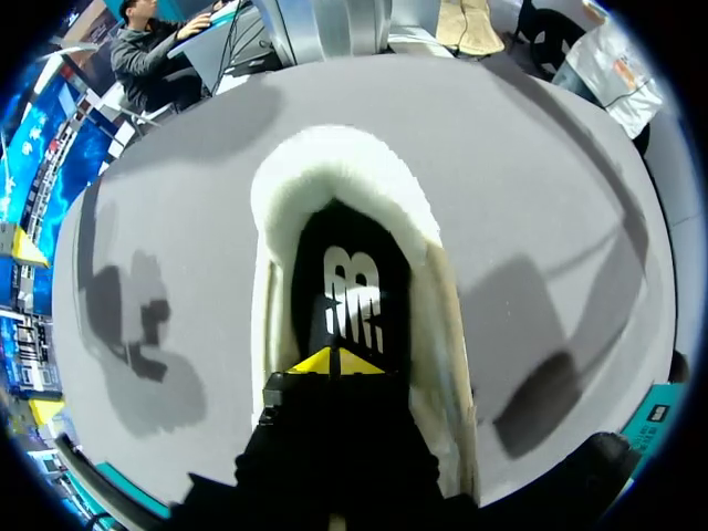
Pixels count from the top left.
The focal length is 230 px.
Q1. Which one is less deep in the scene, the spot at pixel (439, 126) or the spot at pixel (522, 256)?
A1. spot at pixel (522, 256)

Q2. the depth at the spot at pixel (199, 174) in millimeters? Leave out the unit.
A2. 200

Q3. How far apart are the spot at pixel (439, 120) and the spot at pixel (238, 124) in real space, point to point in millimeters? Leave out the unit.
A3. 215

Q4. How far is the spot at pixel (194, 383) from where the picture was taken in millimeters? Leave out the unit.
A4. 158

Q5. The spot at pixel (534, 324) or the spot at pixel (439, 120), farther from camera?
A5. spot at pixel (439, 120)

